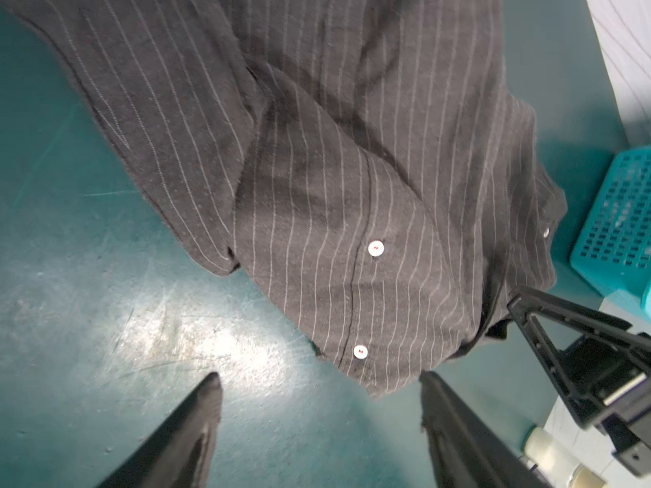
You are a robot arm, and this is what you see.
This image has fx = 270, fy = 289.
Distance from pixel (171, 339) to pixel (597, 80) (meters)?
Estimated: 0.583 meters.
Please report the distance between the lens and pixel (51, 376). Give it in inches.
It's 6.3 inches away.
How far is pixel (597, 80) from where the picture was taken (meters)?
Close to 0.377 meters.
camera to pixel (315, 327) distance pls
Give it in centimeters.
Looks like 20.0 centimeters.
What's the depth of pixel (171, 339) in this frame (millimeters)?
188 millimeters.
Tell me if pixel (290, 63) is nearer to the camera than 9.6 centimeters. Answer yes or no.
no
